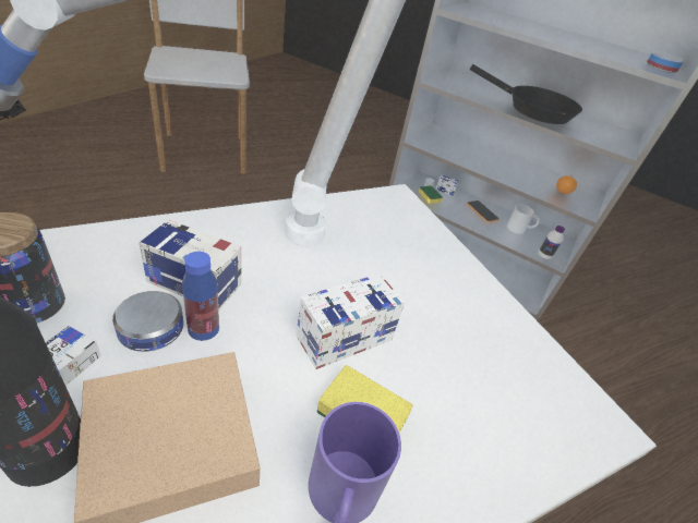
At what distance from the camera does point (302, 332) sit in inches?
24.01

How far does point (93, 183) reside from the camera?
199.9 centimetres

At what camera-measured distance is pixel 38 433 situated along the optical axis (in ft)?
1.31

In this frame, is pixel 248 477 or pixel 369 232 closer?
pixel 248 477

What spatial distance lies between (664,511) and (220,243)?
145.8cm

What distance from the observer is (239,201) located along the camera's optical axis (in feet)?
6.80

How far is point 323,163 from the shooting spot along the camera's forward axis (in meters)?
0.70

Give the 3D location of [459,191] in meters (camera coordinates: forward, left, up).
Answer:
(1.965, -0.493, 0.313)

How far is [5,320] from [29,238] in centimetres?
22.8

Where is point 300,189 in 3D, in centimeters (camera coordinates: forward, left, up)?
(71.7, 7.9, 11.8)

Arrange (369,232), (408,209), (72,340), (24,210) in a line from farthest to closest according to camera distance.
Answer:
1. (24,210)
2. (408,209)
3. (369,232)
4. (72,340)

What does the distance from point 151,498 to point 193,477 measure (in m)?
0.04

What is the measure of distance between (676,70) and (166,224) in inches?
55.37

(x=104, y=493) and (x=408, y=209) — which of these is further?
(x=408, y=209)

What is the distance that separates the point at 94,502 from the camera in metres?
0.40

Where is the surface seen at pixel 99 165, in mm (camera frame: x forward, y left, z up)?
(2116, 1195, 463)

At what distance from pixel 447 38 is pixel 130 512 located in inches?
65.99

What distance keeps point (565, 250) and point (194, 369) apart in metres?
1.61

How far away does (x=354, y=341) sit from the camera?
23.80 inches

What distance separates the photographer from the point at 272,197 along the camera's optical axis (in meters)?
2.14

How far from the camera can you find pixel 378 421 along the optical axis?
0.46 meters

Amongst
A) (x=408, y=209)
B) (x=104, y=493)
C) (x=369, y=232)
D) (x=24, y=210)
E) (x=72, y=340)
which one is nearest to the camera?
(x=104, y=493)
